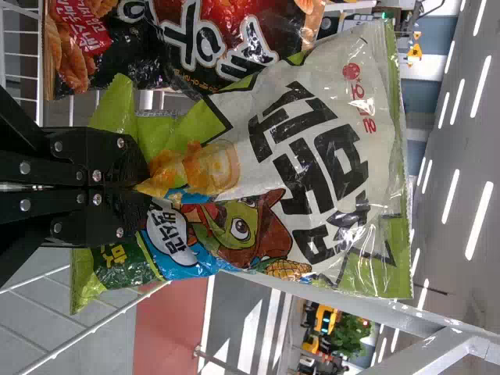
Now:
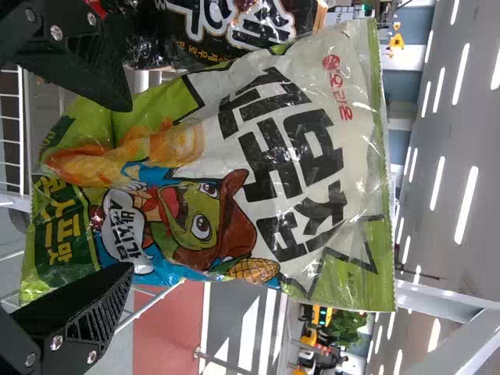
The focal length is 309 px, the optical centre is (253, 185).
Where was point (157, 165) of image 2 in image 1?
moved
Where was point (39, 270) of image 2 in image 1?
moved
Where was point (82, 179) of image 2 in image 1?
moved
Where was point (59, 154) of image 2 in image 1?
moved
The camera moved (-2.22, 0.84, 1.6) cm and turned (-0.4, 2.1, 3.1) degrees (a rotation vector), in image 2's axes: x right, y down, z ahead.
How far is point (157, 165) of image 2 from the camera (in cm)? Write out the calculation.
Same point in image 1: it moved, so can't triangulate
Depth by eye ≈ 15.6 cm
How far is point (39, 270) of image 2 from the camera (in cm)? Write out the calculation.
Same point in image 1: it moved, so can't triangulate
Depth by eye ≈ 16.3 cm
